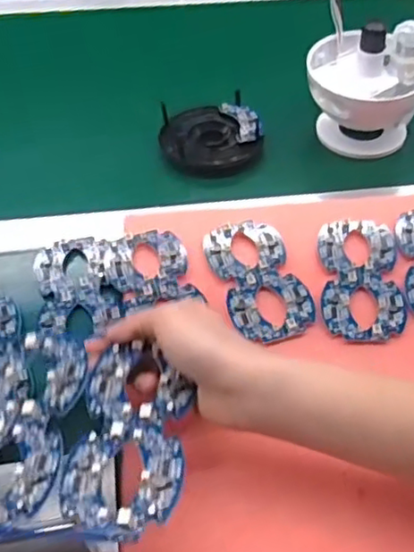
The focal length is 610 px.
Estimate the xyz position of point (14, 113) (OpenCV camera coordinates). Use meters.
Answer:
(-0.206, -0.172, 0.725)

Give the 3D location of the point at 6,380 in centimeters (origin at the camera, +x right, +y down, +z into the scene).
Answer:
(-12.4, 6.8, 39.5)

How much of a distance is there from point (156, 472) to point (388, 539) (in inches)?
6.09

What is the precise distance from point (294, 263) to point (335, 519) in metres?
0.218

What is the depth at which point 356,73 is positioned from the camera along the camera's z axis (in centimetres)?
61.8

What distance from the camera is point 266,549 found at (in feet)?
1.202

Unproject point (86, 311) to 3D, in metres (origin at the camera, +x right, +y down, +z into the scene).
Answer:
(-0.095, 0.031, 0.505)

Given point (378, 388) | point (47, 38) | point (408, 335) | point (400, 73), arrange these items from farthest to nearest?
point (47, 38)
point (400, 73)
point (408, 335)
point (378, 388)

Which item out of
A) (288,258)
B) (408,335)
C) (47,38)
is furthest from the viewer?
(47,38)

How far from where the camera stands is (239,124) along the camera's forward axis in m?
0.640

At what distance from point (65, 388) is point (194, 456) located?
0.092 metres

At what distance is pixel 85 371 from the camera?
0.394m

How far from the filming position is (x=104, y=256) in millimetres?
535

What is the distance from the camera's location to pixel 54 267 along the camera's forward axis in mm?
535

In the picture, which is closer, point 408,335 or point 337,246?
point 408,335

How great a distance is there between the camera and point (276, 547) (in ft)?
1.203

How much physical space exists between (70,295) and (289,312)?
17.9 centimetres

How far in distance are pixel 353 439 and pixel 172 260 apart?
0.783ft

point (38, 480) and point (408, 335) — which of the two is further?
point (408, 335)

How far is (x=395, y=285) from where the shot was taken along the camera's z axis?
48.8 centimetres

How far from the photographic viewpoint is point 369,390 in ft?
1.078

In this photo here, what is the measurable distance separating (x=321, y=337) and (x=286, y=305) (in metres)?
0.038

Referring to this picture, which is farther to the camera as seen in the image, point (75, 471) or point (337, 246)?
point (337, 246)
